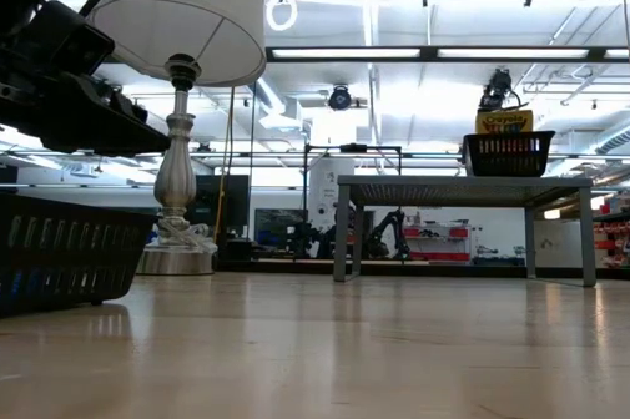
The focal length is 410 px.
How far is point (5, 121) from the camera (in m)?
0.339
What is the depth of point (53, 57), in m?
0.334
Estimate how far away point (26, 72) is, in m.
0.325
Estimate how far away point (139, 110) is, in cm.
44.1
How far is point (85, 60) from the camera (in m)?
0.364
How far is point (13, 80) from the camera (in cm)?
29.8
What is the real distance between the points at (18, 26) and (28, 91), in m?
0.081
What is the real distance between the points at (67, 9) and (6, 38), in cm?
8.0
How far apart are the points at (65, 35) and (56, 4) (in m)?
0.028
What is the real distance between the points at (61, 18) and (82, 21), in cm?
1.4
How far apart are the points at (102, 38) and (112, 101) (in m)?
0.055
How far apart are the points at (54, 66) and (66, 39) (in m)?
0.026
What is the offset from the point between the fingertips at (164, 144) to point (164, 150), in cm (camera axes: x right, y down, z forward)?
-0.5, 0.4, 1.0
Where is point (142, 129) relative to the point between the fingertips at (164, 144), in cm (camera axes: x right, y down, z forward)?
-0.9, -1.0, -1.7
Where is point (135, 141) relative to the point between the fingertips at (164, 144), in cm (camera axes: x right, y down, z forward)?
-1.5, 0.1, -1.8
